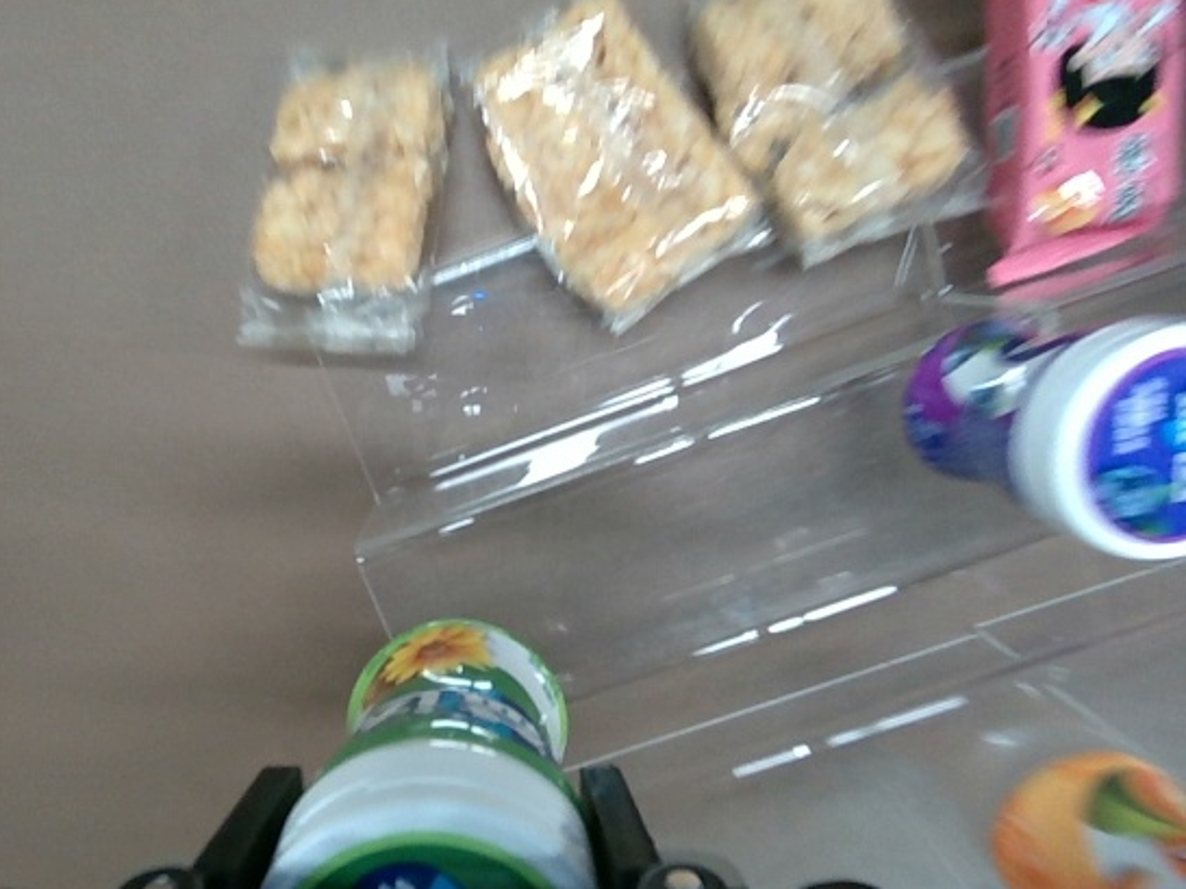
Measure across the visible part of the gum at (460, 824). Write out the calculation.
True size ~ 4.3 cm
Edges: (285, 824), (583, 824)
Size in pixels = 583 - 285 = 298 px
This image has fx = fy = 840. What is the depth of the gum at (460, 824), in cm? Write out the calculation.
Distance = focal length * true size / size in pixels = 840 * 4.3 / 298 = 12.1 cm
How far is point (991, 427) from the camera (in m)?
0.216
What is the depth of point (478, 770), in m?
0.123
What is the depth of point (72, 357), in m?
0.353
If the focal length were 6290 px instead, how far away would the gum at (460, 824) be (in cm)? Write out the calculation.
Distance = focal length * true size / size in pixels = 6290 * 4.3 / 298 = 90.8 cm
